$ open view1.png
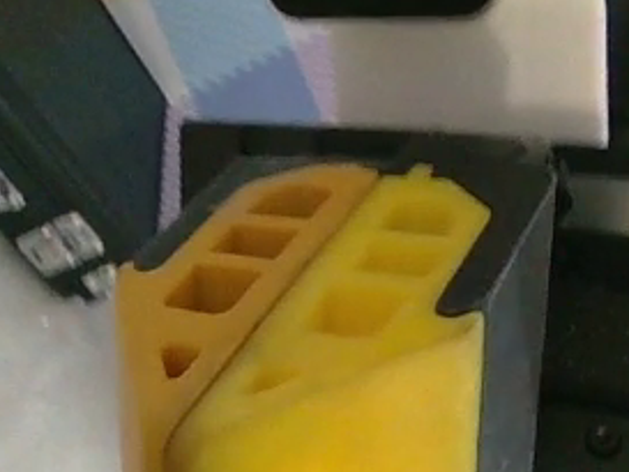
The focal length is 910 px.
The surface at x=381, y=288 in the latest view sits 11.0 cm from the camera.
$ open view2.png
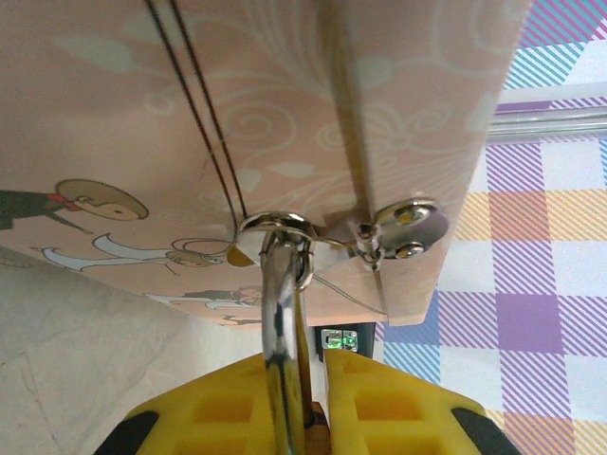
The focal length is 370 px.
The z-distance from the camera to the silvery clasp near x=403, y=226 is 6.7 cm.
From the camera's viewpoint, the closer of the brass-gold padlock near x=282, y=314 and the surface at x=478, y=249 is the brass-gold padlock near x=282, y=314.
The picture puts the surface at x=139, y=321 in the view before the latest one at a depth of 11.1 cm.
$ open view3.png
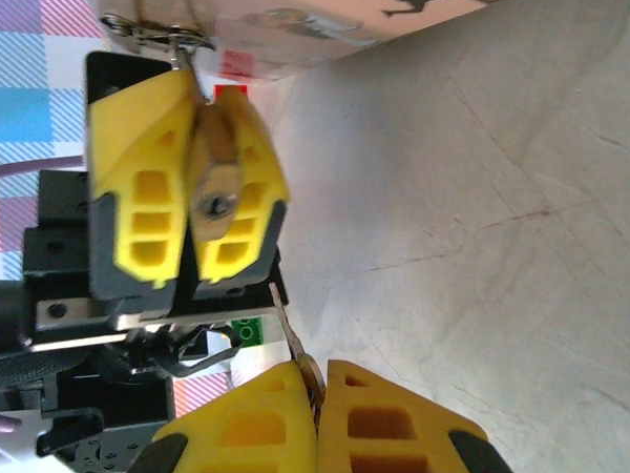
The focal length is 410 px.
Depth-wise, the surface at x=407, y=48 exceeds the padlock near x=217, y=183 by 5.4 cm.
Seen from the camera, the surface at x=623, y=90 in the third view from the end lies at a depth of 20.6 cm.
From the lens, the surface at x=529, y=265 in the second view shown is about 59.7 cm away.
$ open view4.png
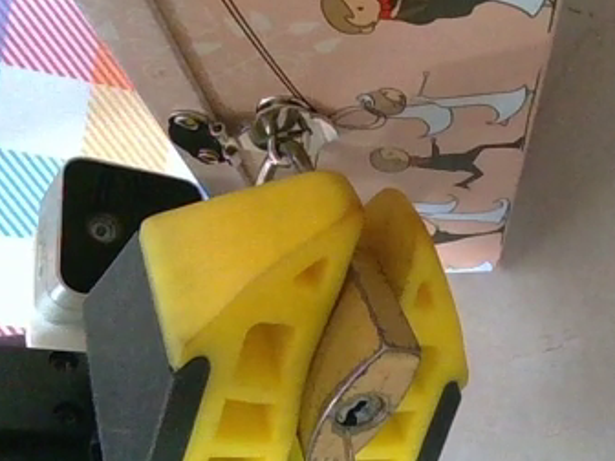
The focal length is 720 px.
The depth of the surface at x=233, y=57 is 14.2 cm.
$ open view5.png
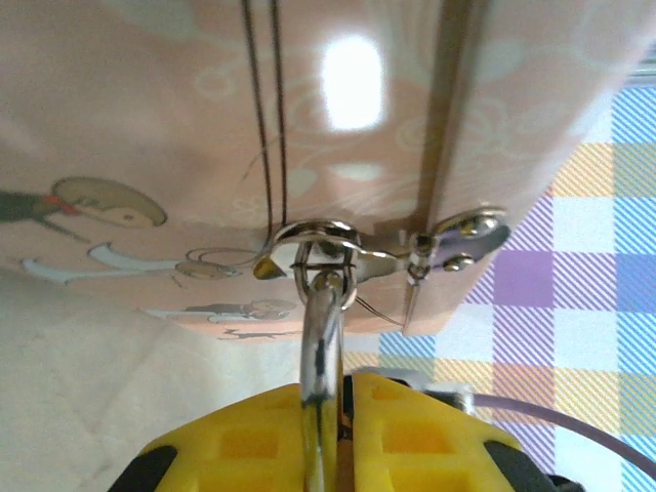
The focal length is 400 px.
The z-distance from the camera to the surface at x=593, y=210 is 62.2 cm.
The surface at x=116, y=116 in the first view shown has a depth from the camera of 57.3 cm.
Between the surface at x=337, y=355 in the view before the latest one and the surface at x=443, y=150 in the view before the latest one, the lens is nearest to the surface at x=337, y=355 in the view before the latest one.
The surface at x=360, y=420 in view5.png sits 7.0 cm from the camera.
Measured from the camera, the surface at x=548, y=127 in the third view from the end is 10.7 cm away.
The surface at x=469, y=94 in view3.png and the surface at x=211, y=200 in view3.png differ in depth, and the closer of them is the surface at x=211, y=200 in view3.png.
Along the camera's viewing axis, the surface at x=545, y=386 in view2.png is 54.4 cm out.
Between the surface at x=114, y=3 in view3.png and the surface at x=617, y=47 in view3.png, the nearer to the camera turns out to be the surface at x=617, y=47 in view3.png.
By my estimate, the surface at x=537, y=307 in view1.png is 12.5 cm from the camera.
